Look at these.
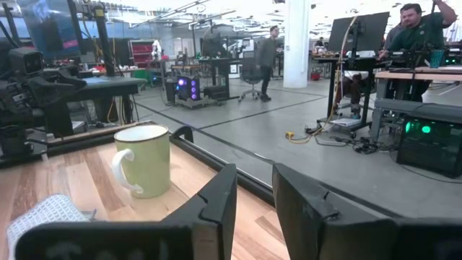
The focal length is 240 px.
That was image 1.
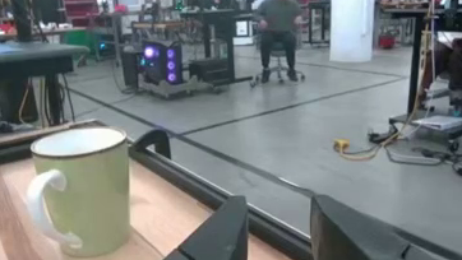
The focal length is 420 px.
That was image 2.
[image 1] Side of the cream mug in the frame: left.
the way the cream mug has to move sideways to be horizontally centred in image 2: right.
